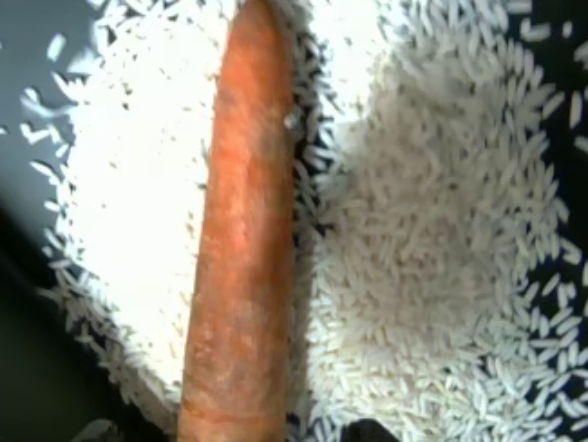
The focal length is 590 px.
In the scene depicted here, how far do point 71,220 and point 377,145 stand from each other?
0.270ft

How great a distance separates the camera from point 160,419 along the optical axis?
0.168 metres

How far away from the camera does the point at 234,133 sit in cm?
12.9

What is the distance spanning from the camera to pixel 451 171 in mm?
146

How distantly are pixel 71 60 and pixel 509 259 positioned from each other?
0.120m

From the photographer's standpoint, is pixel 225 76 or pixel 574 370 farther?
pixel 574 370

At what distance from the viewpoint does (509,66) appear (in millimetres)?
140

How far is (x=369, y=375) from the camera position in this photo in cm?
16.1

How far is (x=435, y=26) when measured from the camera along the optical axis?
0.455ft

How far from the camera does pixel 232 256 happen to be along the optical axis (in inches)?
5.26

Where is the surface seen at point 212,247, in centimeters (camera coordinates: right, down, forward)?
(-1.9, 0.6, 13.6)

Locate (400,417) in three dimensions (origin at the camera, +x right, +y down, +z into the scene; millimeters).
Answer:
(29, 54, 164)

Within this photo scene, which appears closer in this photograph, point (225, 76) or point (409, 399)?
point (225, 76)

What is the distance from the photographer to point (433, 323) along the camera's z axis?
0.513 feet

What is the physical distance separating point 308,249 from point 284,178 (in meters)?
0.027

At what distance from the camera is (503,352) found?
0.159 meters

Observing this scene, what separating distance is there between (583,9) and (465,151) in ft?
0.125

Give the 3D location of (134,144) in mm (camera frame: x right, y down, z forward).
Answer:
(-41, -20, 147)

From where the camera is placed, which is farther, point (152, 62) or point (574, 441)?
point (574, 441)

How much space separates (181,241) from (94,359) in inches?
1.83
